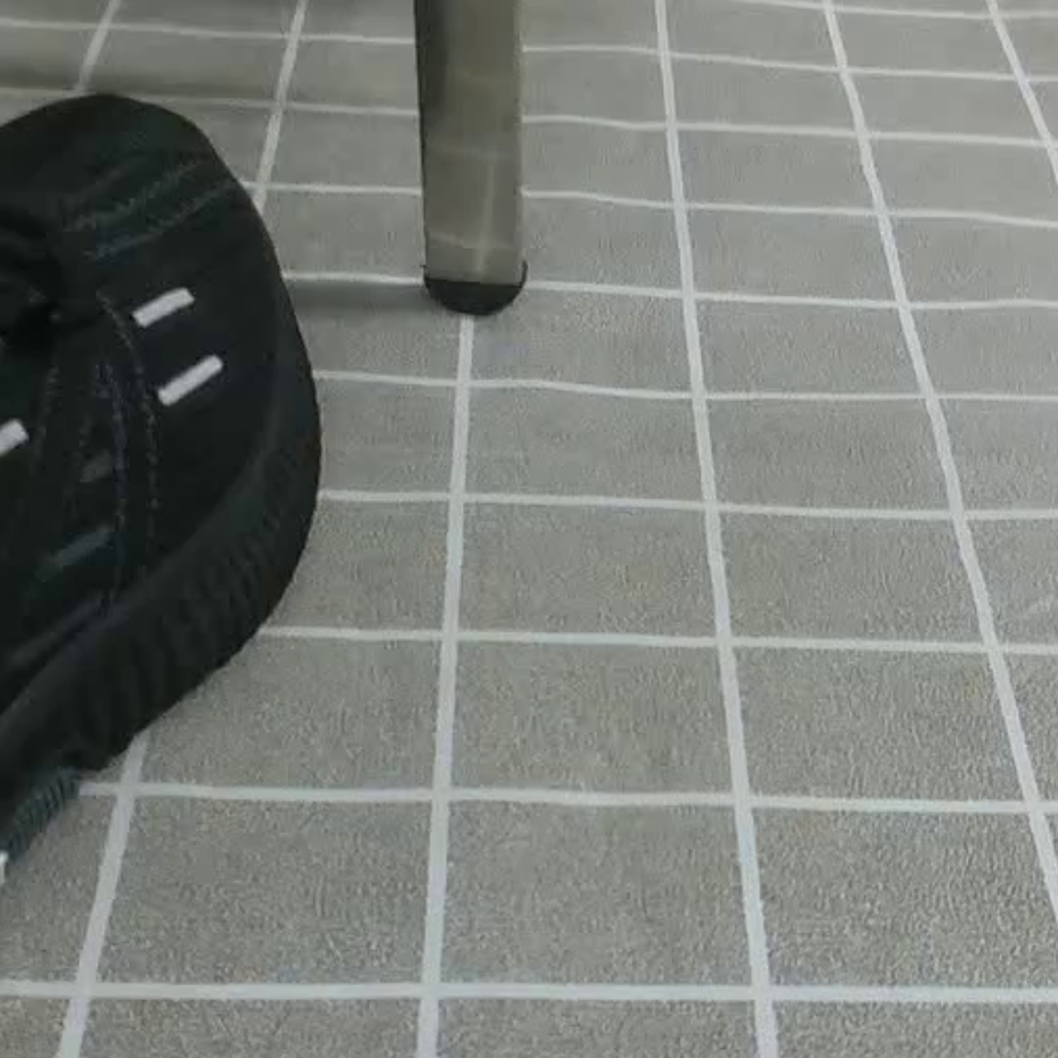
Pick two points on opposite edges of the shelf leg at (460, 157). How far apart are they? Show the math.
True size ≈ 2.2 cm
Edge pixels: (420, 158), (523, 156)
Size in the image = √((523 − 420)² + (158 − 156)²) = 103 px
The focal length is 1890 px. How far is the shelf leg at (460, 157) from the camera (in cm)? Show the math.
Depth = focal length × true size / size in the image = 1890 × 2.2 / 103 = 40.4 cm
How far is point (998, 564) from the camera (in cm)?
36.7
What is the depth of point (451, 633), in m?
0.346
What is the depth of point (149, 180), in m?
0.352
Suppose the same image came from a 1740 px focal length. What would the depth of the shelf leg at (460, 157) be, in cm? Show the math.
Depth = focal length × true size / size in the image = 1740 × 2.2 / 103 = 37.2 cm
